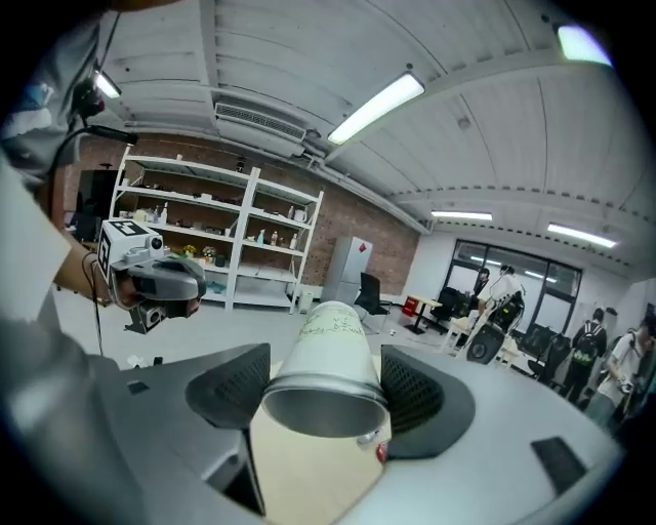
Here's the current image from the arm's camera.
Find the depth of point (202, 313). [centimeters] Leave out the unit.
175.8
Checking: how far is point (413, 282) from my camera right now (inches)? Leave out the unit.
186.2
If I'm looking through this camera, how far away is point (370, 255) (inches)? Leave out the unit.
153.2
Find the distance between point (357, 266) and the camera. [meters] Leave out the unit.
3.031
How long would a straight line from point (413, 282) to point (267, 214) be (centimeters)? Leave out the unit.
477.1
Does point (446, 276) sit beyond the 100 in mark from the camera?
Yes
